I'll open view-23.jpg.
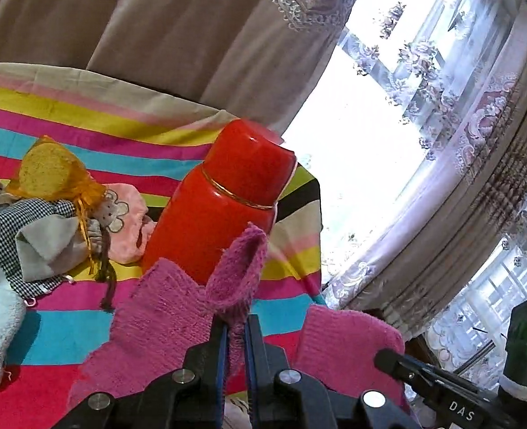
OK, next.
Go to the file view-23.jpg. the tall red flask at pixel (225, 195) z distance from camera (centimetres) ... 26.2
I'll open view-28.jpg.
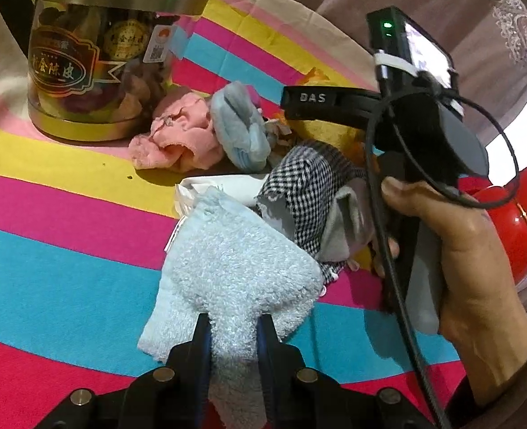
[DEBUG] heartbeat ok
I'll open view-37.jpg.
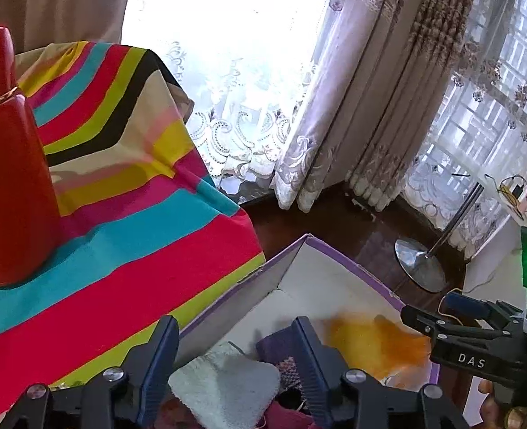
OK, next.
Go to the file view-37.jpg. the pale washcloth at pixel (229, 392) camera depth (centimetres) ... 22.2
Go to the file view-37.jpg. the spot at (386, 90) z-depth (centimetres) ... 126.1
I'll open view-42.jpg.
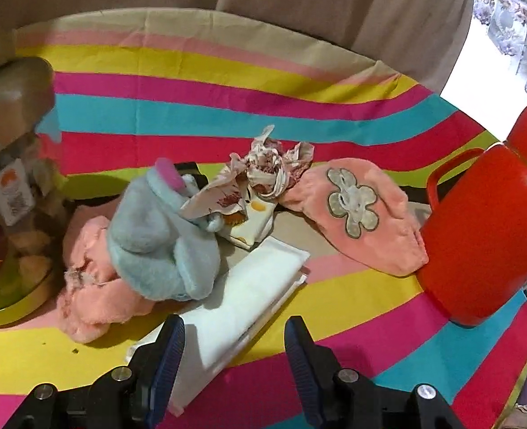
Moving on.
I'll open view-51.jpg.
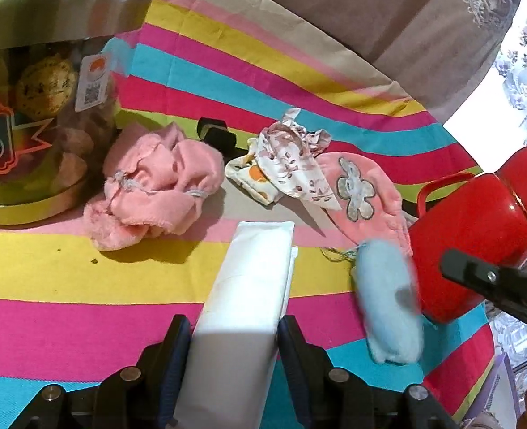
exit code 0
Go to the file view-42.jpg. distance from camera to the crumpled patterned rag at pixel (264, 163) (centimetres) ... 23.1
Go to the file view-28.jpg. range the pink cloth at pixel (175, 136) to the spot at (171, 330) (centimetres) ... 12.0
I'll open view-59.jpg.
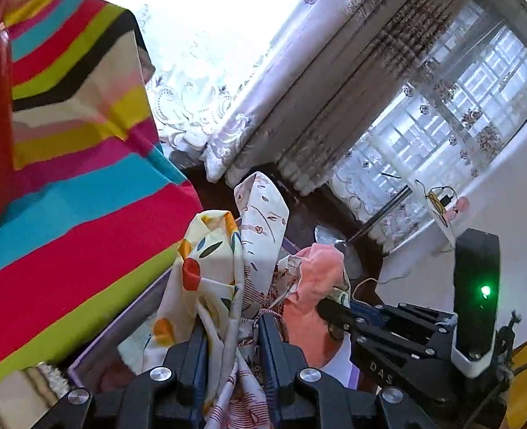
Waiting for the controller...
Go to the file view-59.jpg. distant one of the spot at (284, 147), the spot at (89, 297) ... spot at (284, 147)
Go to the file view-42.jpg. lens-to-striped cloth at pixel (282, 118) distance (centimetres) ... 43.8
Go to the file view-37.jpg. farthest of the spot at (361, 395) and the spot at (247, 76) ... spot at (247, 76)
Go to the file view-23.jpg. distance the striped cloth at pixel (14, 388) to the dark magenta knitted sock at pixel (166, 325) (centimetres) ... 19.5
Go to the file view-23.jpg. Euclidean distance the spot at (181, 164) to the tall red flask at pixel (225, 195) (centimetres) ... 39.7
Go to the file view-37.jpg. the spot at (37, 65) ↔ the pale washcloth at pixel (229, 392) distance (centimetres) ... 66.6
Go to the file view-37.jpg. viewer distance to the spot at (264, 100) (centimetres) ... 105.2
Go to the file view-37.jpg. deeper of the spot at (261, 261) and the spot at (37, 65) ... spot at (37, 65)
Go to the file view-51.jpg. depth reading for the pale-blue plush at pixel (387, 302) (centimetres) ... 19.6
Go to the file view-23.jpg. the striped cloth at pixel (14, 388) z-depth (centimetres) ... 13.0
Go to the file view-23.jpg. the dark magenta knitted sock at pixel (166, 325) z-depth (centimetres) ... 12.0
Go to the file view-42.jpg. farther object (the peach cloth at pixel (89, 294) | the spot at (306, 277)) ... spot at (306, 277)
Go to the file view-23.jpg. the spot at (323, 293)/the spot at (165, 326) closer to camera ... spot at (165, 326)
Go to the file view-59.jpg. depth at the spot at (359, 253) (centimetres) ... 180.9
